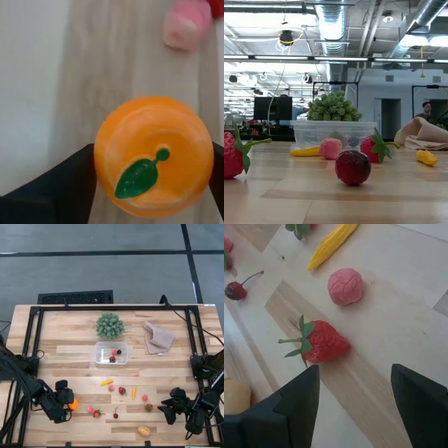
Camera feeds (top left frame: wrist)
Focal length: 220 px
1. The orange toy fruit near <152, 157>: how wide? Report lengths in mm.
47 mm
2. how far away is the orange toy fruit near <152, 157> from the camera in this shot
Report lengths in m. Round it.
0.08 m
